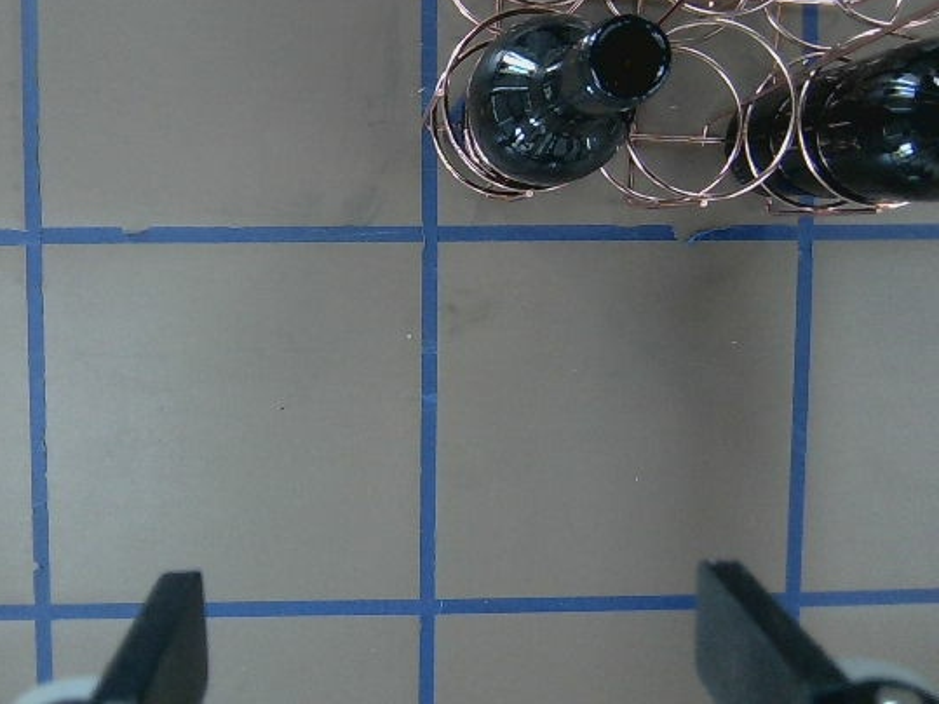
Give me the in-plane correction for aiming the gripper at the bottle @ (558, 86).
That's 5.0 centimetres to the right and 11.8 centimetres up.

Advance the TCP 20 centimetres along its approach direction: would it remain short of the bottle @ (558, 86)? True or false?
false

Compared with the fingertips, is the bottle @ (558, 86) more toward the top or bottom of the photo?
The bottle @ (558, 86) is closer to the top edge than the fingertips.

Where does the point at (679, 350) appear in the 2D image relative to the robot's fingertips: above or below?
In the 2D image, the point at (679, 350) is above the robot's fingertips.

